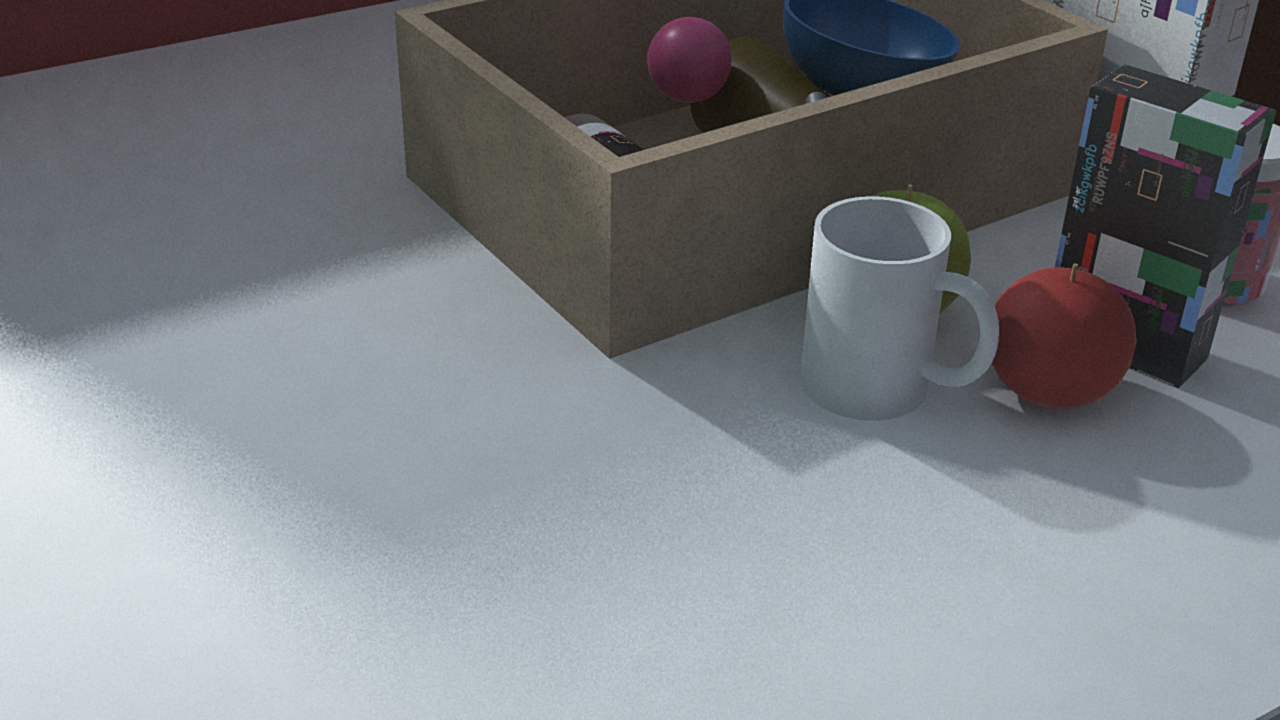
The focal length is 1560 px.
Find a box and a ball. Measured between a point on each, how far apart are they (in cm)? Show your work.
Box: pixel (1164, 207), depth ≈ 83.9 cm
Ball: pixel (689, 59), depth ≈ 101.8 cm
Offset in the image plane ≈ 27.5 cm
Depth offset = 101.8 - 83.9 = 17.9 cm
Straight-line distance = sqrt(offset in the image plane^2 + depth offset^2) = sqrt(27.5^2 + 17.9^2) = 32.8 cm
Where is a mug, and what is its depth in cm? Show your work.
Location: (883, 309)
Edges: (893, 417), (914, 203)
Size in the image = sqrt((914 - 893)^2 + (417 - 203)^2) = 215 px
True size ≈ 11.7 cm
Distance from the camera = focal length * true size / size in the image = 1560 * 11.7 / 215 = 84.9 cm
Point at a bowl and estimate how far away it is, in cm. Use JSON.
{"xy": [867, 32], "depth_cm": 110.5}
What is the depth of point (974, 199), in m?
1.012
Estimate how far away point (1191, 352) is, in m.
0.872
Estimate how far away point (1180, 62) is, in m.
0.989
